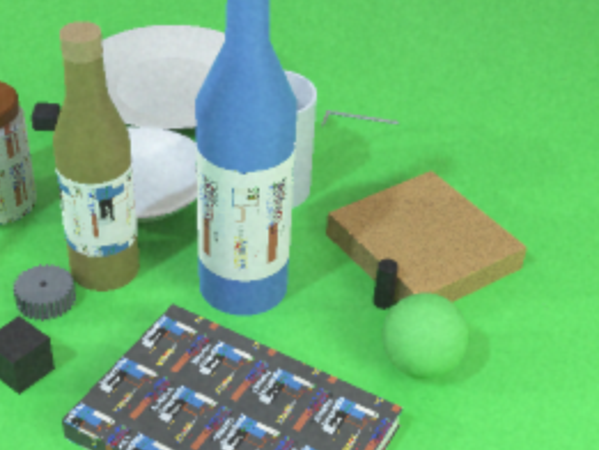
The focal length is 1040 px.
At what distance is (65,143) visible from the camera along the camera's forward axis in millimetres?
789

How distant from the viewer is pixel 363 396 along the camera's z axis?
0.775 meters

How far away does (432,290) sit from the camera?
0.860 meters

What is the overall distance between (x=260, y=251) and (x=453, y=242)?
0.611ft

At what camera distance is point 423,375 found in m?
0.793

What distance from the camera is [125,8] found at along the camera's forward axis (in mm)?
1251

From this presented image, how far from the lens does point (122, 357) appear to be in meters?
0.793

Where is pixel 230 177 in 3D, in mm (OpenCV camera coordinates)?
(-51, -35, 772)

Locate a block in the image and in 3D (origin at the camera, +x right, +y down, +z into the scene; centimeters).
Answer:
[19,354], at (-21.0, 9.7, 77.1)

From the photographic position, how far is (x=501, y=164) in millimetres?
1045

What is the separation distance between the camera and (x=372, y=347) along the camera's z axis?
33.20 inches

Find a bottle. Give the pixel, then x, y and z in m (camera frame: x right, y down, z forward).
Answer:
(244, 152), at (-0.040, -0.052, 0.756)

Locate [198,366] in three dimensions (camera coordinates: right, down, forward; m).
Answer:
(-0.077, 0.108, 0.790)

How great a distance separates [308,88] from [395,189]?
12.2 cm
